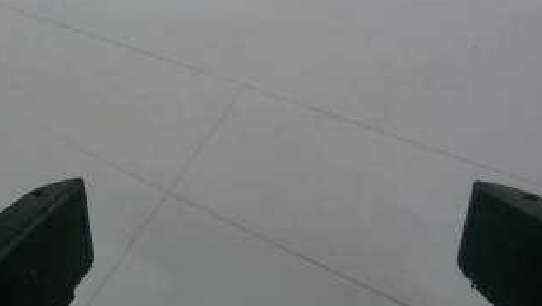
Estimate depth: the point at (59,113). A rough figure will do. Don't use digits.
twenty-five centimetres
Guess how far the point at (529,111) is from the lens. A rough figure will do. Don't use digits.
twenty-four centimetres
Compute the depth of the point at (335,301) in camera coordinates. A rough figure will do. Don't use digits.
eighteen centimetres
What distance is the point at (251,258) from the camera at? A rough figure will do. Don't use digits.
nineteen centimetres
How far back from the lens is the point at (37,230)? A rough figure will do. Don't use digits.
seven centimetres
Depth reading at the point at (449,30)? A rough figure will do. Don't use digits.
twenty-nine centimetres
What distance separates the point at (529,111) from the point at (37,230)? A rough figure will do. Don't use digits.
twenty-seven centimetres
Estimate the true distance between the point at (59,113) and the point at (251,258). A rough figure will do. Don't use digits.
seventeen centimetres
